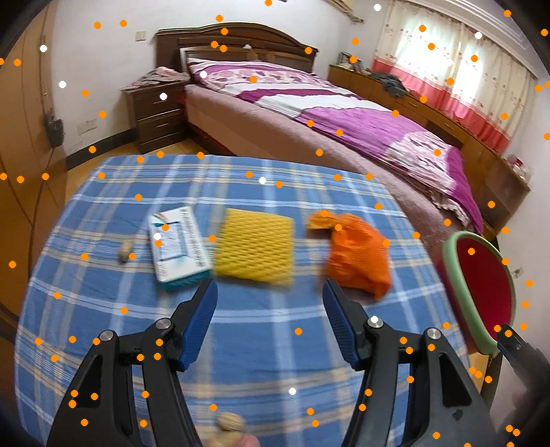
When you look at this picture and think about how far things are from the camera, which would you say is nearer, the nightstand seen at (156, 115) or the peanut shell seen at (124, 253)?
peanut shell
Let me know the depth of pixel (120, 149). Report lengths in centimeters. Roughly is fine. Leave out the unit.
134
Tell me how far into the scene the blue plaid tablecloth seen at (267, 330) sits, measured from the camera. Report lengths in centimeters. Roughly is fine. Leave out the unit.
17
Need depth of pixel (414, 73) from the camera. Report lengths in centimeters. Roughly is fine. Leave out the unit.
194
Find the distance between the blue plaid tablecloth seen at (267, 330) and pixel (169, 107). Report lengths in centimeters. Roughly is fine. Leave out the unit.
164
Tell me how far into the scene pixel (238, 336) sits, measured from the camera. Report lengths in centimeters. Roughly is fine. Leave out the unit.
16
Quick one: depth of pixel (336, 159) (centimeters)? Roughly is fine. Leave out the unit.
73
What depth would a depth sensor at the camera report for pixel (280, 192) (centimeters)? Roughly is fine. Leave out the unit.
31
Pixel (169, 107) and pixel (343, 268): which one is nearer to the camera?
pixel (343, 268)
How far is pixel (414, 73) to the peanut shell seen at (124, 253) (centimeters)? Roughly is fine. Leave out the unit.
367
